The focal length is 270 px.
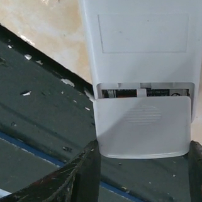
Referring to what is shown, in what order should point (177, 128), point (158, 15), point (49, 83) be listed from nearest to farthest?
1. point (158, 15)
2. point (177, 128)
3. point (49, 83)

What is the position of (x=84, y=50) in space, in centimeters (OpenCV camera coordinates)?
(-0.8, -2.6, 14.6)

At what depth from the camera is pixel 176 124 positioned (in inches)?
5.18

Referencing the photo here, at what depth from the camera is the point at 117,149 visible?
14.1cm

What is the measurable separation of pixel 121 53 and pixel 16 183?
0.467 feet

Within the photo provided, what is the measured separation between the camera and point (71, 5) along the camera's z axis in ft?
0.436

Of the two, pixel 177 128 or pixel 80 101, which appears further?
pixel 80 101

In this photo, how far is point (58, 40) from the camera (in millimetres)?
145

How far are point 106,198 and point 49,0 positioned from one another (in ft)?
0.498

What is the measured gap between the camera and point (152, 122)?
13.3 cm

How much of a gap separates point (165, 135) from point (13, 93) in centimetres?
9.1

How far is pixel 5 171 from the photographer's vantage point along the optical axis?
0.682 feet

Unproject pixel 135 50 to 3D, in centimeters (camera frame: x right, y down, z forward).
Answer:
(1.5, -2.2, 12.2)

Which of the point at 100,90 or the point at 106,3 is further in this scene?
the point at 100,90

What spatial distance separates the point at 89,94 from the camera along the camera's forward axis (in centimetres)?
16.3

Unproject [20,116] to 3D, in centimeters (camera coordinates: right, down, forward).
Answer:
(-4.8, 1.0, 17.9)

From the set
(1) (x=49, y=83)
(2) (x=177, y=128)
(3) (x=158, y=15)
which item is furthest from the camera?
(1) (x=49, y=83)

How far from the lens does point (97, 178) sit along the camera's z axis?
4.82 inches

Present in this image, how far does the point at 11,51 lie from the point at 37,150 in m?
0.073

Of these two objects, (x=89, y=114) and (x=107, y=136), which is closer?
(x=107, y=136)

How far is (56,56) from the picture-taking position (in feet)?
0.497

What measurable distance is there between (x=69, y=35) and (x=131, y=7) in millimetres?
43

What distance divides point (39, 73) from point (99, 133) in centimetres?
4.8
